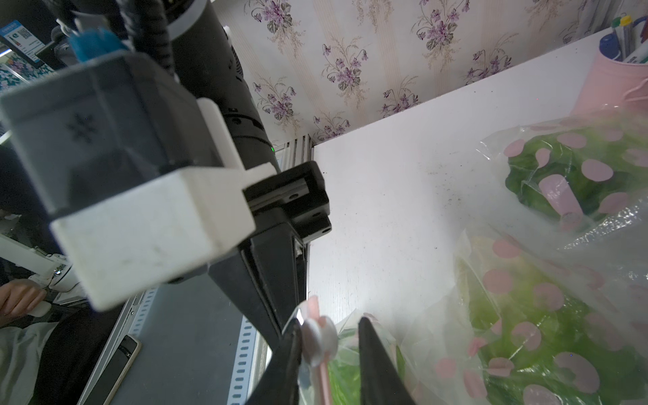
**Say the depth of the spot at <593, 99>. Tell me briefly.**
About 0.35 meters.

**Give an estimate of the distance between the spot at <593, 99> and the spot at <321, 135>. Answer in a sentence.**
It's about 0.58 meters.

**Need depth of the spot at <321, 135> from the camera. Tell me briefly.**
0.75 meters, roughly.

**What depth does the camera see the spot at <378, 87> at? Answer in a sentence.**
Its depth is about 0.63 meters.

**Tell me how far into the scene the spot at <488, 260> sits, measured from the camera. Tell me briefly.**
Looks like 0.26 meters.

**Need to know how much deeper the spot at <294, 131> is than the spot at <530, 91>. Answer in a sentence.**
The spot at <294, 131> is farther by 0.26 meters.

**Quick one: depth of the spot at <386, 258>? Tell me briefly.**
Roughly 0.41 meters.

